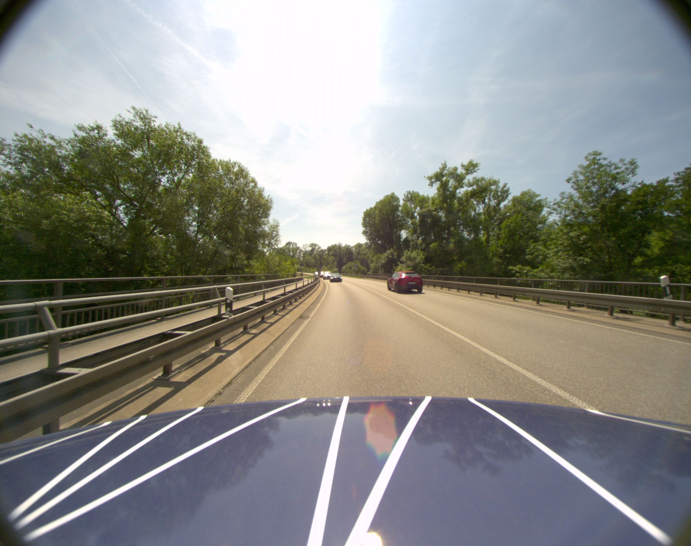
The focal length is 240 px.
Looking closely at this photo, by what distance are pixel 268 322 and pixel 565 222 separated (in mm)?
27865

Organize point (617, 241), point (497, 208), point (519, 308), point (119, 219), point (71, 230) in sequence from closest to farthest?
point (519, 308), point (71, 230), point (119, 219), point (617, 241), point (497, 208)

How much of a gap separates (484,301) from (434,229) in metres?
51.7

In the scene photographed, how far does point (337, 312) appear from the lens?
10.2 meters

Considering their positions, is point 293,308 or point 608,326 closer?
point 608,326

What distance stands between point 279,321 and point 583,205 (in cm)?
2570

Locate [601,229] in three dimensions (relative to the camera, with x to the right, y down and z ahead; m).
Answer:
(19.63, -3.56, 18.68)

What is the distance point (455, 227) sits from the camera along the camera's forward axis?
2418 inches

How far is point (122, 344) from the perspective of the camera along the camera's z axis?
5.16 m

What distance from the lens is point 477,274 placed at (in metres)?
51.1

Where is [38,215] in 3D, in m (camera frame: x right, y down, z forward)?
(-14.81, -2.87, 11.65)

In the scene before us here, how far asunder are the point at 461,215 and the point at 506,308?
50423 mm

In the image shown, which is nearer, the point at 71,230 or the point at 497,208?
the point at 71,230

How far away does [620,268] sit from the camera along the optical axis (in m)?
23.7

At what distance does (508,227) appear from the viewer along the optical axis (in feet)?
188

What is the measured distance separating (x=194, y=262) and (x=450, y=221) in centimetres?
5618

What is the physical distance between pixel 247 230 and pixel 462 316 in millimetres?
20590

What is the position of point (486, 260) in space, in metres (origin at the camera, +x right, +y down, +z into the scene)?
(30.72, -3.27, 53.28)

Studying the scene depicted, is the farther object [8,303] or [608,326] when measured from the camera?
[8,303]

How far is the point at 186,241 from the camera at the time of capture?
14209 mm

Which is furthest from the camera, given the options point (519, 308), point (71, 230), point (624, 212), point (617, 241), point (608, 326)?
point (617, 241)

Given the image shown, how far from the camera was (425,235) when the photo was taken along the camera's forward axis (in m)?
59.6

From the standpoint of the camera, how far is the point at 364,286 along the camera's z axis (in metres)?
27.8
